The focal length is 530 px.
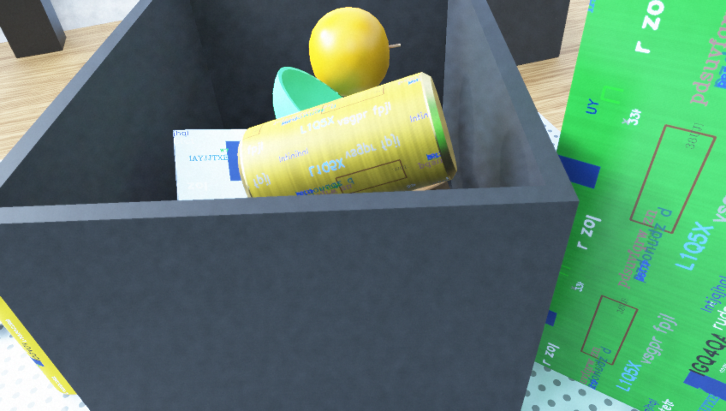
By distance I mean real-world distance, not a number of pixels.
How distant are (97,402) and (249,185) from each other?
0.194 meters

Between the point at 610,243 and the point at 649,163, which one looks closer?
the point at 649,163

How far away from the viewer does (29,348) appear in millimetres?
384

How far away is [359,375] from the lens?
13.47 inches

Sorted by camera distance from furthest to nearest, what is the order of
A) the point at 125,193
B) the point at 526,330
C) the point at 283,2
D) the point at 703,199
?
the point at 283,2 → the point at 125,193 → the point at 526,330 → the point at 703,199

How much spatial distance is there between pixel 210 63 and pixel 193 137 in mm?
227

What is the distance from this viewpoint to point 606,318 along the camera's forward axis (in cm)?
35.9

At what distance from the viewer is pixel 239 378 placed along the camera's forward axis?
34.5cm

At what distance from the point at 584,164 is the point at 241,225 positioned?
19.2 cm

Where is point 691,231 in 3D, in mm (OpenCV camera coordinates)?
(178, 14, 289)

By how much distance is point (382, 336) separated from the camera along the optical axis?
31.5cm

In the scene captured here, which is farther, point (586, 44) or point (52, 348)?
point (52, 348)

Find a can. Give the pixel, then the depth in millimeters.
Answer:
(353,145), 298 millimeters

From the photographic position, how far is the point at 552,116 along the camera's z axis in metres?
2.309

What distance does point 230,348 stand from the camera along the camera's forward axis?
1.058 feet

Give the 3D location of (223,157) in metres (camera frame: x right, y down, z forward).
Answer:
(-0.110, -0.038, 0.423)

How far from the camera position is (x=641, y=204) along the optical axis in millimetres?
296

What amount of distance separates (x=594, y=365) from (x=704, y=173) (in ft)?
0.601
